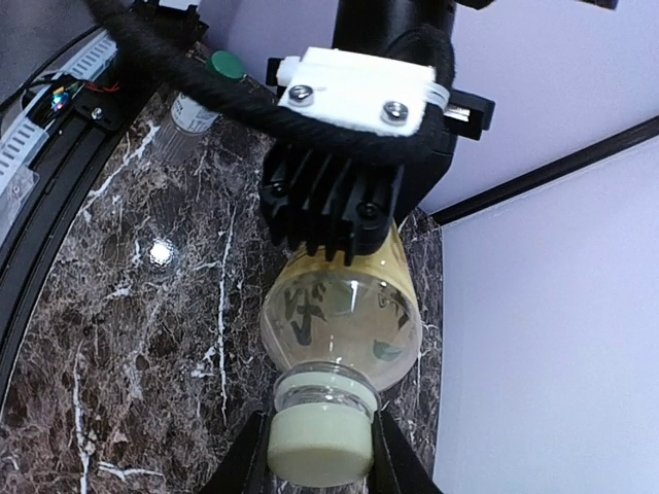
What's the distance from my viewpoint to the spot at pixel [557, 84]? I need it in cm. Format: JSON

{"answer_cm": 50.9}

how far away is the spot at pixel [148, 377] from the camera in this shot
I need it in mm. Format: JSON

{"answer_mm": 326}

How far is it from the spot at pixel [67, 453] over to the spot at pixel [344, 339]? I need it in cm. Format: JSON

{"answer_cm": 33.5}

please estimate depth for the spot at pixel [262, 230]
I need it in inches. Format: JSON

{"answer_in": 19.3}

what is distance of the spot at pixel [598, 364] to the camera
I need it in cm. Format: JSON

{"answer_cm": 46.6}

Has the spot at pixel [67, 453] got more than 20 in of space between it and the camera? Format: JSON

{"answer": false}

